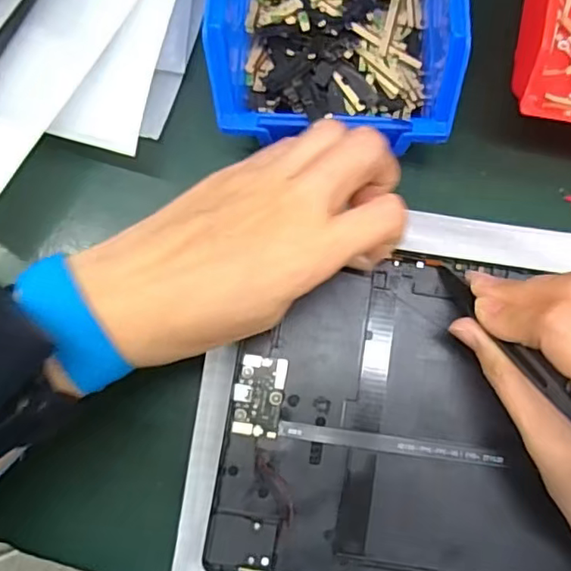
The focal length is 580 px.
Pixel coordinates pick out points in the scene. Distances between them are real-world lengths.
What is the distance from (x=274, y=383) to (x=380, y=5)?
0.625 feet

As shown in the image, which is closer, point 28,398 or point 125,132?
point 28,398

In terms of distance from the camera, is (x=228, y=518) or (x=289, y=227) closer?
(x=289, y=227)

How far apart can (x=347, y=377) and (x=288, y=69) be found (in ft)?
0.48

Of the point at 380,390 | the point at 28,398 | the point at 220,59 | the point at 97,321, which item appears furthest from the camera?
the point at 380,390

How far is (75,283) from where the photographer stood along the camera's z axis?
0.22 m

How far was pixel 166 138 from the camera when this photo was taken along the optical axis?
30.1 centimetres

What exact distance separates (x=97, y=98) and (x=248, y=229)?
107 millimetres

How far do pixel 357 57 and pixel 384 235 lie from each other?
0.10 m

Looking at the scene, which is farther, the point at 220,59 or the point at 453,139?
the point at 453,139

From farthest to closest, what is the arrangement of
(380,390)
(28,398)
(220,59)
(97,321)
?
(380,390) → (220,59) → (97,321) → (28,398)

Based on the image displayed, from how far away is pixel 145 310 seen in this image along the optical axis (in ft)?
0.73

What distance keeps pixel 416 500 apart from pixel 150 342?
0.14 metres

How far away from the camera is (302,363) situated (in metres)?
0.28

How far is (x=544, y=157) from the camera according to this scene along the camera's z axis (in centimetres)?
29.0

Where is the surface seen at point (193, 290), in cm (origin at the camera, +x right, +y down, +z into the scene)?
(-3.4, 0.2, 22.3)

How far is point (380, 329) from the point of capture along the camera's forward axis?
0.28 meters

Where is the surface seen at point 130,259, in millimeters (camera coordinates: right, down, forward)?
(-58, -10, 228)

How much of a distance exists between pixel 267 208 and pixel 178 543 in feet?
0.50

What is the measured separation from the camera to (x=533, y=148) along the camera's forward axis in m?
0.29

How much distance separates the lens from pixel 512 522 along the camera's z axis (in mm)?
258

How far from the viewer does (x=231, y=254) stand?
0.731 feet

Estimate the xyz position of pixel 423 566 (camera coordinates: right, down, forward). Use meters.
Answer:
(0.063, 0.126, 0.258)
